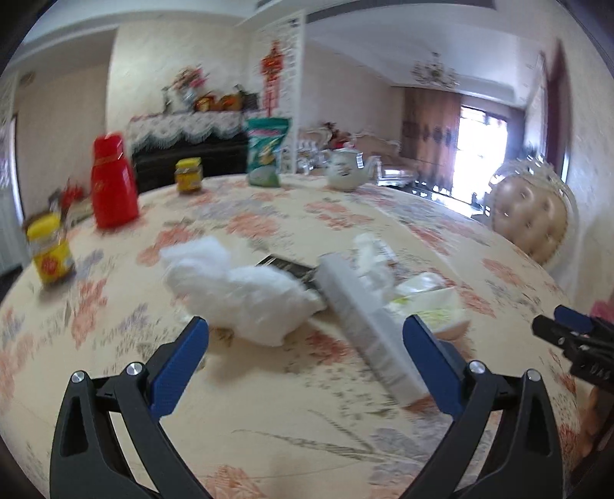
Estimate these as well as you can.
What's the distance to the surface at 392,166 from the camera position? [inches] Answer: Approximately 169.8 inches
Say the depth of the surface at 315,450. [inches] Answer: Approximately 5.0 inches
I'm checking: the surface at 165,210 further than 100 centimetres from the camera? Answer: No
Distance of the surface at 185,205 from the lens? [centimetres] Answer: Approximately 58.6 centimetres
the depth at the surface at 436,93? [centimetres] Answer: Approximately 392.2 centimetres
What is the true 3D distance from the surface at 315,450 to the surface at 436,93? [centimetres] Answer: Approximately 616.1 centimetres
